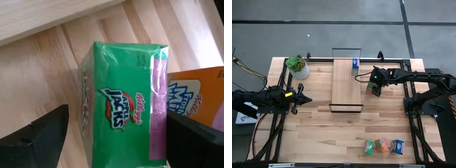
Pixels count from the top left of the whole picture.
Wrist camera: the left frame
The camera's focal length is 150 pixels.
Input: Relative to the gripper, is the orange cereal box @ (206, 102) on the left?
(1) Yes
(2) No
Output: 2
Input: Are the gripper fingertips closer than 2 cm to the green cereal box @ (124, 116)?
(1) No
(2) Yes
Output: 1
